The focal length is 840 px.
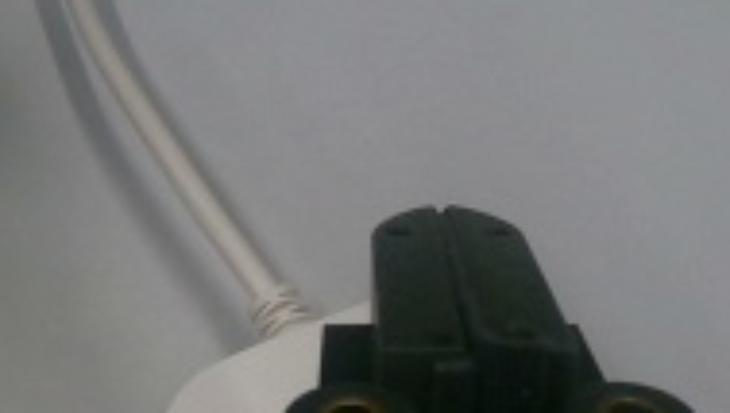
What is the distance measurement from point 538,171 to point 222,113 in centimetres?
9.6

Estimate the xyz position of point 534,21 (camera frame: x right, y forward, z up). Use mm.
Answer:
(55, 277, 61)

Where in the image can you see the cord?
(125,98)

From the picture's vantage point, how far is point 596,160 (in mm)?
242

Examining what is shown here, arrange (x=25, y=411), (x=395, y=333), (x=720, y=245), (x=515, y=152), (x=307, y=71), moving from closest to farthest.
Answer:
(x=395, y=333) < (x=25, y=411) < (x=720, y=245) < (x=515, y=152) < (x=307, y=71)

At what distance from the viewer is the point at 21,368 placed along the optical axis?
205mm

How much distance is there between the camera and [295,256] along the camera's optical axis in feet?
0.733

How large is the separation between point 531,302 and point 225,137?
0.605ft

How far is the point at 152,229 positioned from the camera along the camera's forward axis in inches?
9.02

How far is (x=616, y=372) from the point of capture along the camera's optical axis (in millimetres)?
203

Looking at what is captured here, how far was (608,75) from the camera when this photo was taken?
262 millimetres

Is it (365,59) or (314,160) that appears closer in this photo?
(314,160)

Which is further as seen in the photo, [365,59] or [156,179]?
[365,59]

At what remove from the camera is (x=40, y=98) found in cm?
25.9

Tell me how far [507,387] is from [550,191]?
0.558ft

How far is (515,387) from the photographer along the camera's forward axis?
71 millimetres

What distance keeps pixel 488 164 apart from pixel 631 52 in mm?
66

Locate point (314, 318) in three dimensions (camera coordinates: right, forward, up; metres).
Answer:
(-0.011, 0.190, -0.025)
